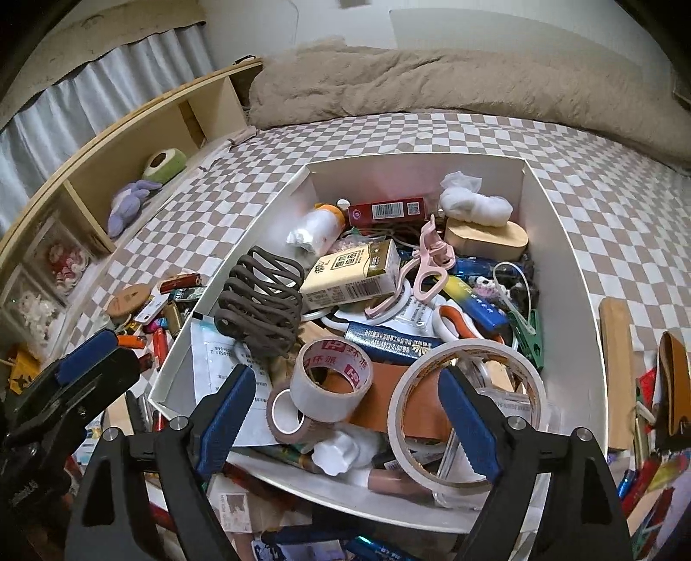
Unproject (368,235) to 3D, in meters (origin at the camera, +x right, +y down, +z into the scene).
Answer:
(0.022, -0.065, 0.280)

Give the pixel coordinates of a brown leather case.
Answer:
(673, 384)

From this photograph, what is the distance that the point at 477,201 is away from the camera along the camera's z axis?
224 millimetres

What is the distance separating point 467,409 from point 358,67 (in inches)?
38.46

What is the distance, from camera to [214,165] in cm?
68.2

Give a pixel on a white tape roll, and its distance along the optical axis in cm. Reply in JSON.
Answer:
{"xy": [397, 411], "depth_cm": 13.3}

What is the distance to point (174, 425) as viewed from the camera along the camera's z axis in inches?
2.77

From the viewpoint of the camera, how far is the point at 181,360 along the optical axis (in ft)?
0.534

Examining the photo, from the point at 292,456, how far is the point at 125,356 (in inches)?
5.39

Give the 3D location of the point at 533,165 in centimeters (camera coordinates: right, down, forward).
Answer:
(36.6, -25.9, 38.6)

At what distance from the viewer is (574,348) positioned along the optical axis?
11.6 cm

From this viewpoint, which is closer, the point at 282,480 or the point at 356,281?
the point at 282,480

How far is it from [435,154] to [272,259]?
0.658 ft

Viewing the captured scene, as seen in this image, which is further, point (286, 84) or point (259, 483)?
point (286, 84)

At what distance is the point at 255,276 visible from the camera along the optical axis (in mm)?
186

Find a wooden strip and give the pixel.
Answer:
(617, 367)

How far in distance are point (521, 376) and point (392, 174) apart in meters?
0.249

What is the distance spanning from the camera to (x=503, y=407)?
0.121 meters

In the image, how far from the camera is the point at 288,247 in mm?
250
